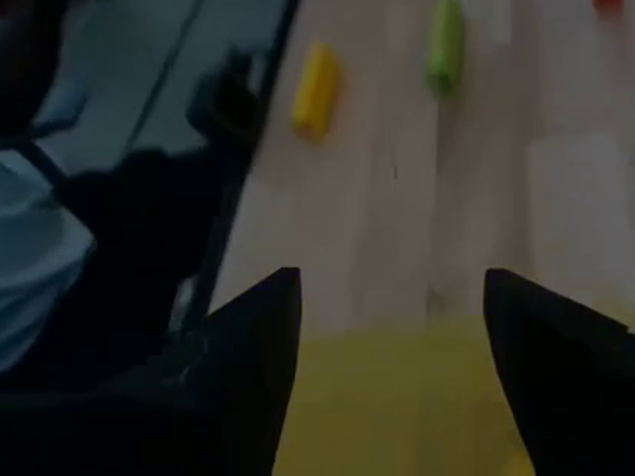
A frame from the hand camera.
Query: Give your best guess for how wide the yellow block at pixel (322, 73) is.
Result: 2.7 centimeters.
